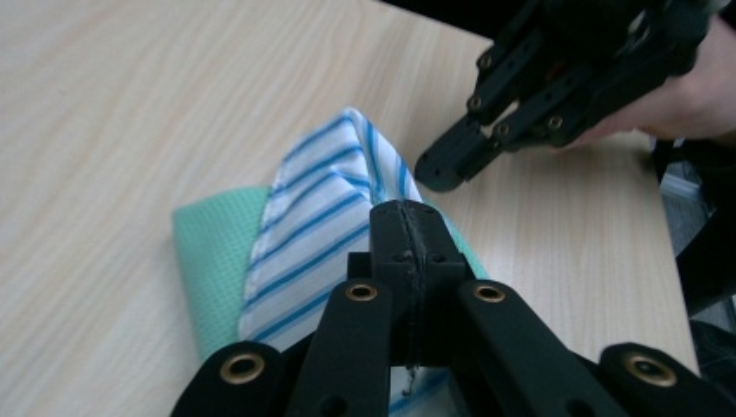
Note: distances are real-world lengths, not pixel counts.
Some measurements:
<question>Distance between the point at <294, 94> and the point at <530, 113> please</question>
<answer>15 cm</answer>
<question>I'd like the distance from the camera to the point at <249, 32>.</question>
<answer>28 cm</answer>
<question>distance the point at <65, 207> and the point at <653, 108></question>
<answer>29 cm</answer>
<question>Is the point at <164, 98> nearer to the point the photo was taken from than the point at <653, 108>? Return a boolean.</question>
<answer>false</answer>
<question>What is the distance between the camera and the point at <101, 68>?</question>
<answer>24 cm</answer>
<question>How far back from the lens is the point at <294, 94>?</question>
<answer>26 cm</answer>
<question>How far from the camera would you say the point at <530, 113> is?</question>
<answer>17 cm</answer>
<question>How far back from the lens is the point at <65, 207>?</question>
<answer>18 cm</answer>
